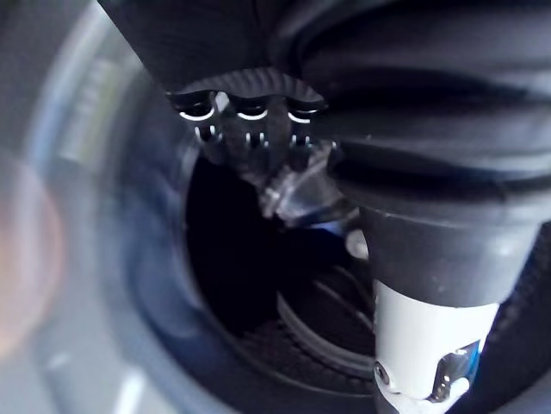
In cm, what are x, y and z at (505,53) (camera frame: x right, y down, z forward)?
(3.6, -2.6, 4.1)

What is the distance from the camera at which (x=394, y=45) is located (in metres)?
0.04

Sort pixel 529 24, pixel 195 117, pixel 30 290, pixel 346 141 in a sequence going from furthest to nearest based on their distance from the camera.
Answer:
1. pixel 30 290
2. pixel 195 117
3. pixel 346 141
4. pixel 529 24

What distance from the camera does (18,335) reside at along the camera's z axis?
5.91 inches

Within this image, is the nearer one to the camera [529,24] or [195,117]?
[529,24]

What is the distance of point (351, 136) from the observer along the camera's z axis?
5.4cm

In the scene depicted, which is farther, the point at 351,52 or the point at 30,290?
the point at 30,290

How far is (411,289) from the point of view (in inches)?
2.28

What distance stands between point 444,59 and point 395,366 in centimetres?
7.5

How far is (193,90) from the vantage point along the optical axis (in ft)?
0.27

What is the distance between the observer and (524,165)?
0.143 ft

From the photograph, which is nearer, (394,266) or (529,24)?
(529,24)

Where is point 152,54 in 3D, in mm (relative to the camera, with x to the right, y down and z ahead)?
(-34, -43, 69)

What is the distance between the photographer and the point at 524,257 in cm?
5.1

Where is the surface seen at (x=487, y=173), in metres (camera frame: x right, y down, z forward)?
(0.036, -0.007, 0.045)

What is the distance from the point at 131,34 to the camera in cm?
6.4

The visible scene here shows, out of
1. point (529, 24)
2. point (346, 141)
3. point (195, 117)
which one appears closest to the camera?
point (529, 24)

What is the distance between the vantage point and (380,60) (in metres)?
0.04

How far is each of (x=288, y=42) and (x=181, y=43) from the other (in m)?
0.03

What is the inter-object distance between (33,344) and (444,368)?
0.21 metres

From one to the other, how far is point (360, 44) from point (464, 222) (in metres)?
0.04
